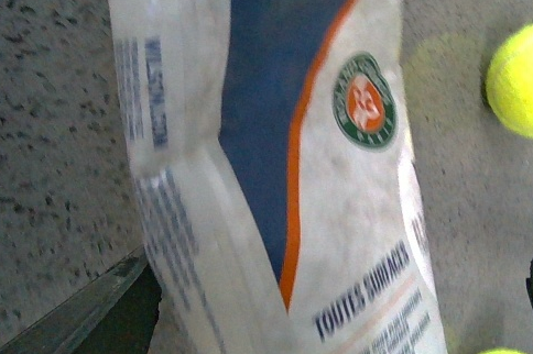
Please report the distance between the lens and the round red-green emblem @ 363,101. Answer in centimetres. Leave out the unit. 11.7
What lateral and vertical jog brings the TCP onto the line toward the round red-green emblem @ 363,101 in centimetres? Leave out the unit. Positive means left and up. [-0.8, +2.4]
